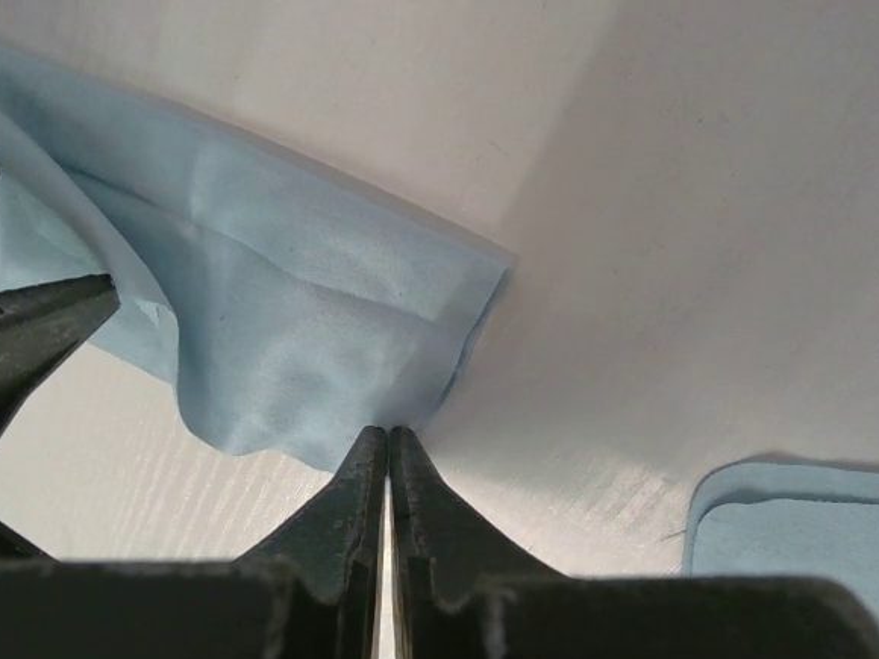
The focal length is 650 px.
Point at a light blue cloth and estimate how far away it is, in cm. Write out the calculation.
Location: (306, 296)
Edge pixels: (1, 181), (446, 390)
Size in pixels = √((446 − 1)² + (390 − 181)²) = 492 px
Actual size ≈ 11.5 cm
Depth = focal length × actual size ÷ size in pixels = 650 × 11.5 ÷ 492 = 15.2 cm
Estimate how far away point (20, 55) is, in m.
0.143
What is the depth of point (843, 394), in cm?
11.6
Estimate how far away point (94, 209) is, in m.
0.149
